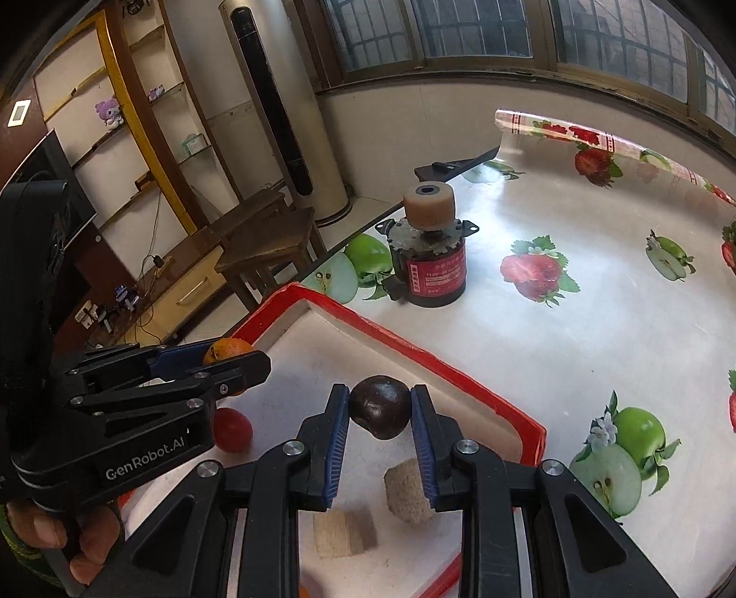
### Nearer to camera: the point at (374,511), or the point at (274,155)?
point at (374,511)

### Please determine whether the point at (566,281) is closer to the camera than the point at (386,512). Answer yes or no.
no

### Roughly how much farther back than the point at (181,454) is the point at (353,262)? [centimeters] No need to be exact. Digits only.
19

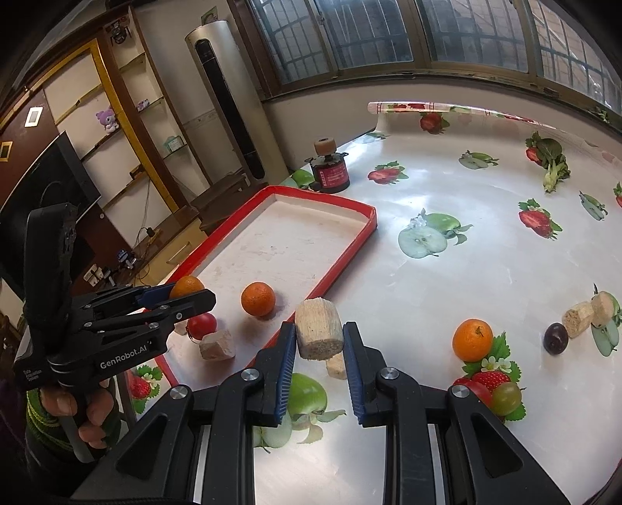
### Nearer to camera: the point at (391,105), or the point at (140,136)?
point at (391,105)

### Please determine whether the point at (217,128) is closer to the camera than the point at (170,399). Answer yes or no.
no

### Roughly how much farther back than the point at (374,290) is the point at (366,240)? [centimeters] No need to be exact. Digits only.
5

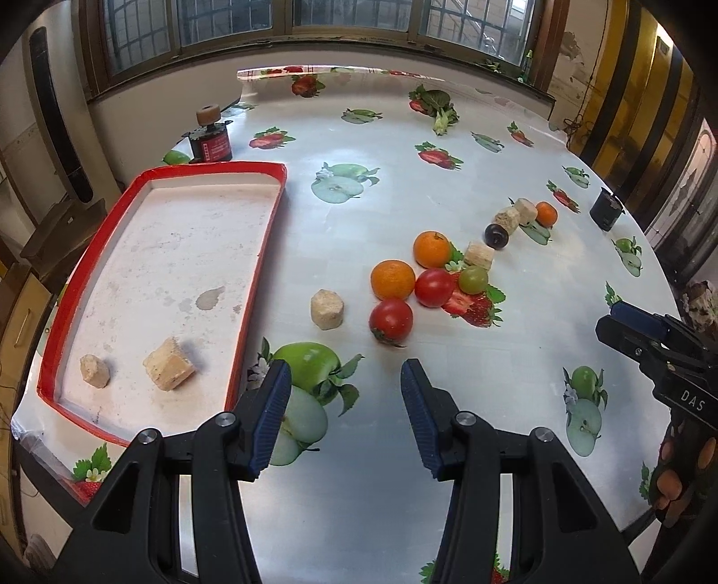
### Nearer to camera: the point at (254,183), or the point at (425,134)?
point at (254,183)

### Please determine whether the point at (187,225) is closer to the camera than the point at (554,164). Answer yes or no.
yes

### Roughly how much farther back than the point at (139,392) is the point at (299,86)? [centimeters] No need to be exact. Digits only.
33

